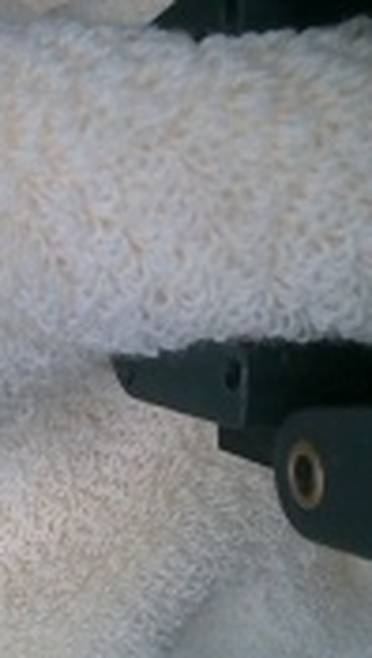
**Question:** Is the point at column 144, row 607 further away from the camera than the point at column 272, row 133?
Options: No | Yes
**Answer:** Yes

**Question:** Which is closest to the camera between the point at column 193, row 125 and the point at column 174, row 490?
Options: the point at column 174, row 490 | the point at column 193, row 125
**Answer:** the point at column 193, row 125

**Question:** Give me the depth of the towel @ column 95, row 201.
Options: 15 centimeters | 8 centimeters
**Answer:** 8 centimeters

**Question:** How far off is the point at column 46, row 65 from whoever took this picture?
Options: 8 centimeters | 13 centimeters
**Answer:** 8 centimeters

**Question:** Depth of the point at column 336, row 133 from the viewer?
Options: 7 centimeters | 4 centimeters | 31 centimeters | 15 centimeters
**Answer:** 7 centimeters

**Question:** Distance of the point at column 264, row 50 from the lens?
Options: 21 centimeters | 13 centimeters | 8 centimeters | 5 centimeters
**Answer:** 8 centimeters

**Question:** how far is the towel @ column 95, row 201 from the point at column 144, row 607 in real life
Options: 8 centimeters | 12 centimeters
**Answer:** 8 centimeters

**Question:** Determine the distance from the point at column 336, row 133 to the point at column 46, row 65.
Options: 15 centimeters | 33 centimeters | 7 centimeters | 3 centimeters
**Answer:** 3 centimeters

